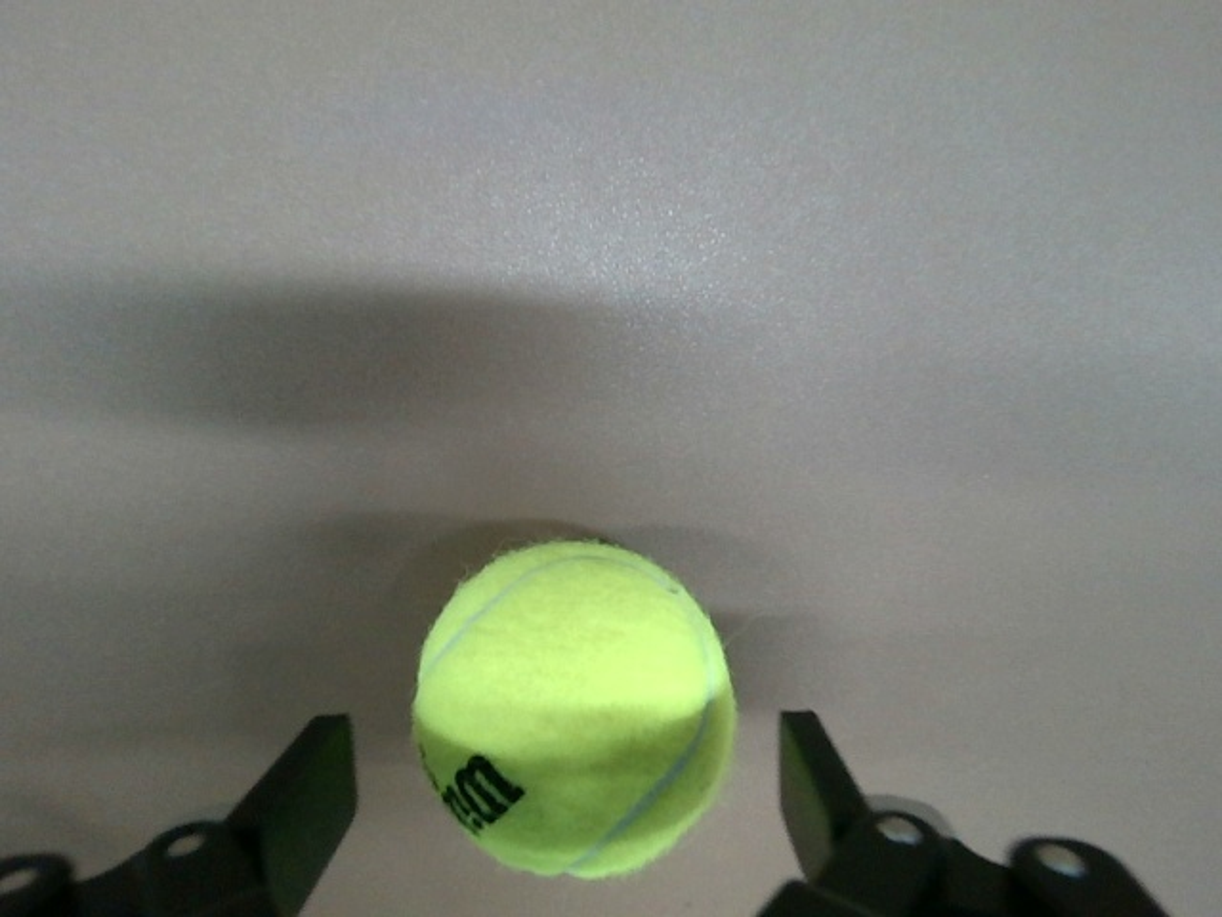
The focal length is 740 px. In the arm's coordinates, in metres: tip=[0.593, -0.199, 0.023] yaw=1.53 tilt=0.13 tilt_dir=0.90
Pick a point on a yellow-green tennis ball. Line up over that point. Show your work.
Yellow-green tennis ball: pixel (575, 705)
Spot straight below the gripper: (567, 730)
Offset right in the picture ≈ 0.001 m
Offset up in the picture ≈ 0.021 m
Picture right, in the arm's axes = (cos(yaw), sin(yaw)) = (cos(1.53), sin(1.53)) = (0.041, 0.999)
Picture up, in the arm's axes = (-sin(yaw), cos(yaw)) = (-0.999, 0.041)
Move = offset right × picture right + offset up × picture up = 0.001 × (0.041, 0.999) + 0.021 × (-0.999, 0.041) = (-0.021, 0.002) m
New position = tip + move = (0.593, -0.199) + (-0.021, 0.002) = (0.572, -0.197) m
Distance to move = √((-0.021)² + 0.002²) = 0.021 m
Lined up before moving (within 0.02 m)? 0.021 ≥ 0.02, so no
